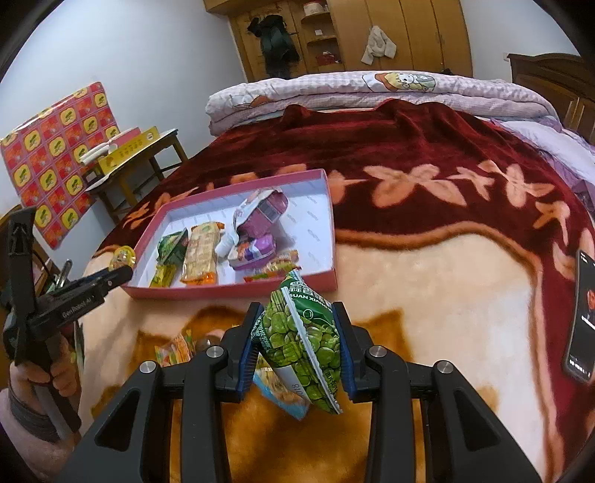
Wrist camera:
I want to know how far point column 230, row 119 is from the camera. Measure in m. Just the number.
0.980
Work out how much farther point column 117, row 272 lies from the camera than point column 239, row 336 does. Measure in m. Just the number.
0.102
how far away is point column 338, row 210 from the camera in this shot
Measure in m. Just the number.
0.282
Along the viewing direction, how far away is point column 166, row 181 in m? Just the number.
0.599
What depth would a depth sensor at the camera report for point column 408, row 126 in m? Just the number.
0.469
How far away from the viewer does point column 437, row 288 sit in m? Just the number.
0.180
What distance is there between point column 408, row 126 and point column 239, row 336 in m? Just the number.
0.599
